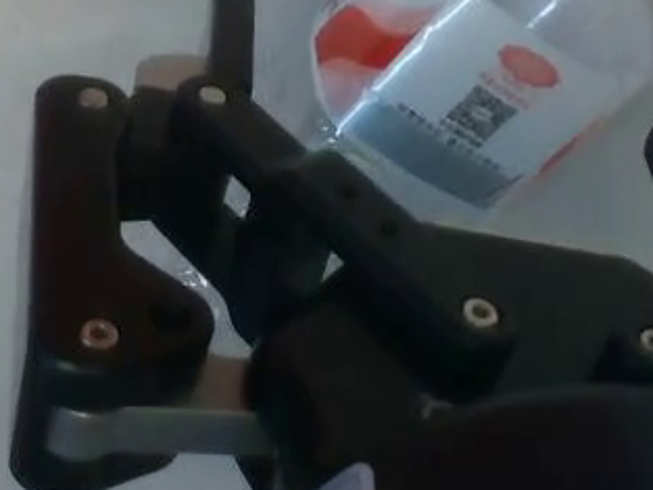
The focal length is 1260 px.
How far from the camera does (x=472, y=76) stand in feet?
0.875

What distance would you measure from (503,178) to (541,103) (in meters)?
0.024

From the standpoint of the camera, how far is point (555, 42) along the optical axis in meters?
0.258

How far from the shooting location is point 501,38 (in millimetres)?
259

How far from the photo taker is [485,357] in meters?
0.139

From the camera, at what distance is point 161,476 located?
0.504 metres

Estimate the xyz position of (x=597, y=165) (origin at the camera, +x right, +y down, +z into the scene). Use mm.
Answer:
(77, -23, 363)

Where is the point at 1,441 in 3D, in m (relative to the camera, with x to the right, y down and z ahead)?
(-0.128, 0.077, 0.499)

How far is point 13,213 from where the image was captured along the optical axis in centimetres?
40.6

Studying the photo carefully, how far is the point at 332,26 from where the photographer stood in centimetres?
28.8

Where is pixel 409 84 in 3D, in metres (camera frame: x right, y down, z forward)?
(0.018, -0.035, 0.272)

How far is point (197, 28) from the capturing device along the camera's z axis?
1.127 feet

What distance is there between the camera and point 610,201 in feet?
1.220
